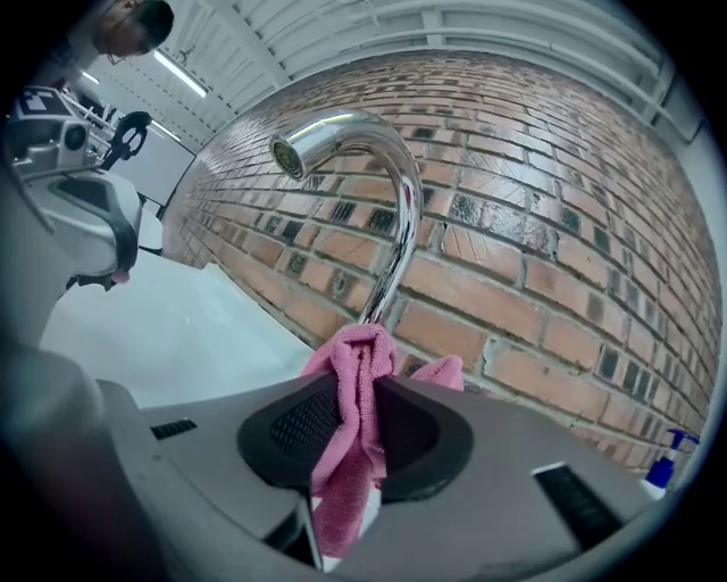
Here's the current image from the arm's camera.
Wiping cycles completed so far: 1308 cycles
**How much distance separates the camera from the faucet located at (408, 207), in m? A rough figure will do. Tell me briefly.**
It's about 0.13 meters away.

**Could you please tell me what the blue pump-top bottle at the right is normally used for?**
Dispensing a liquid such as soap

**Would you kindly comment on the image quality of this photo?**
The photo is brightly lit but has strong fisheye distortion, with dark corners and some softness.

**I'd like the distance from the camera to point (240, 318). In m, please. A rough figure will do. Tell me briefly.**
Approximately 0.29 meters.

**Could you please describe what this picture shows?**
A fisheye view from a gripper shows a pink cloth held in front of a curved chrome faucet, with a brick-patterned wall behind it and a person and some equipment at the upper left.

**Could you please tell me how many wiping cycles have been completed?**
1308 cycles

